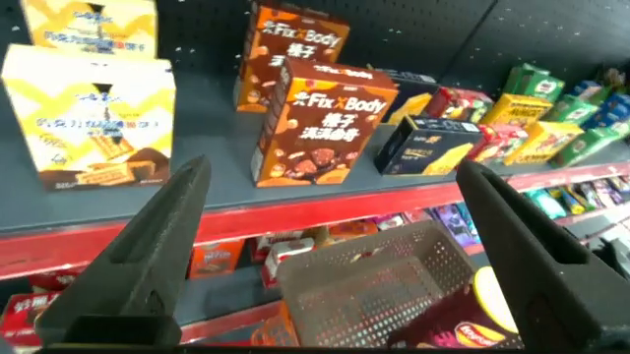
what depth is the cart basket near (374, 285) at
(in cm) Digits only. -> 53.6
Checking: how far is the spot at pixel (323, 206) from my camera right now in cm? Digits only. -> 45.8
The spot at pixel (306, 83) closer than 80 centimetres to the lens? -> yes
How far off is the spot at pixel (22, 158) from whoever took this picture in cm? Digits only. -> 34.8
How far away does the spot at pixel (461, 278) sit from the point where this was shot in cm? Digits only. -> 55.5
